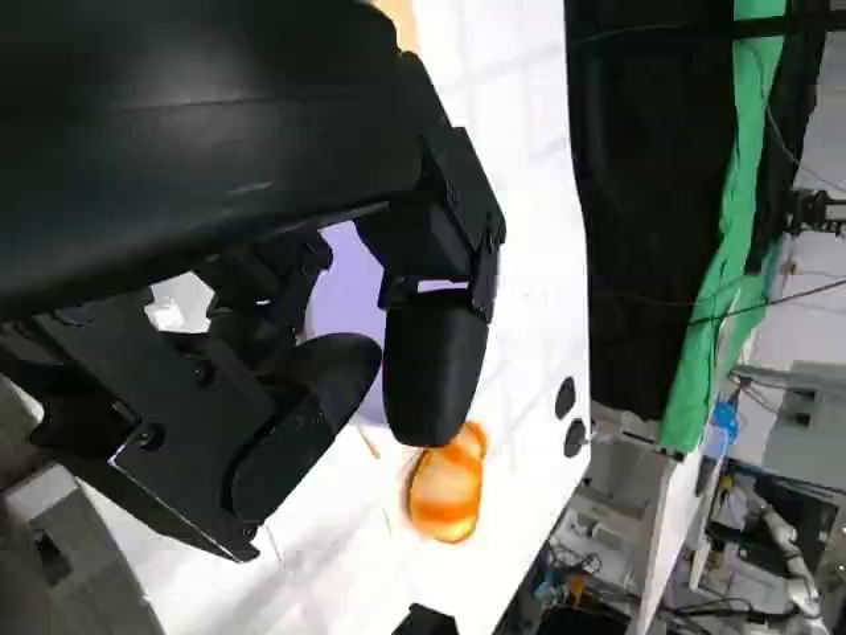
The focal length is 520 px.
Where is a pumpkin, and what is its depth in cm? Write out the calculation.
Position in the image: (446, 488)
Opposite edges: (407, 477), (482, 485)
Size in the image = √((482 − 407)² + (485 − 477)²) = 75 px
Physical size ≈ 6.1 cm
Depth = focal length × physical size / size in the image = 520 × 6.1 / 75 = 42.3 cm
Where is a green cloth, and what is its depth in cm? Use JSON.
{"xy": [734, 211], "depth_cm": 83.0}
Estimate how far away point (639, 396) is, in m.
1.006
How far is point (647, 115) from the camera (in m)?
0.803
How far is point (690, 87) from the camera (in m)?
0.757
